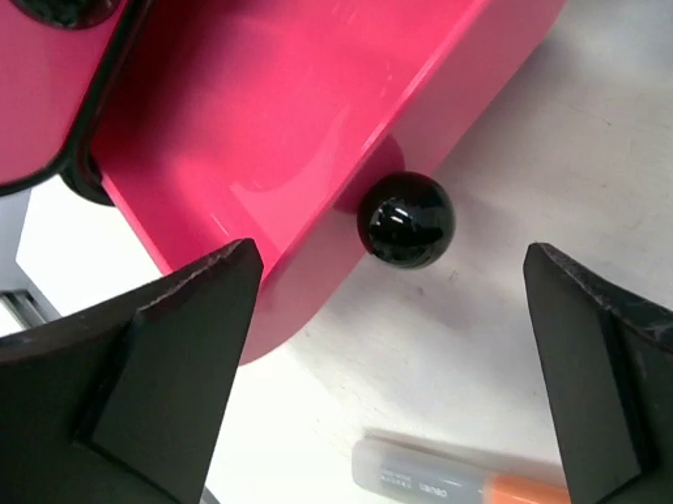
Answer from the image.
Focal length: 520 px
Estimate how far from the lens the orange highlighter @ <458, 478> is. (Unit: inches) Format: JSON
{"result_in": 8.8}
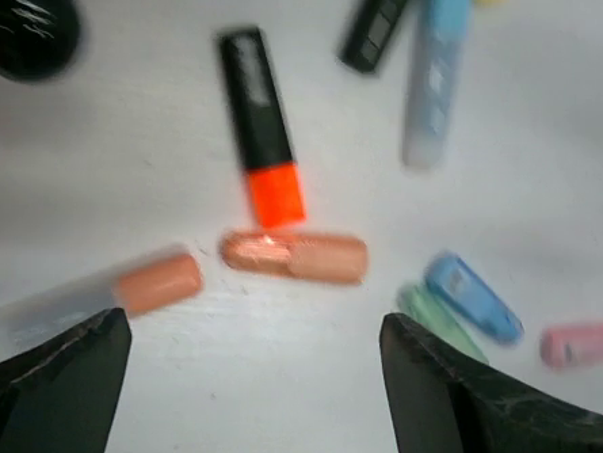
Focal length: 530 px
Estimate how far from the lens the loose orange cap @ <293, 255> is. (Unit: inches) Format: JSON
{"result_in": 11.6}
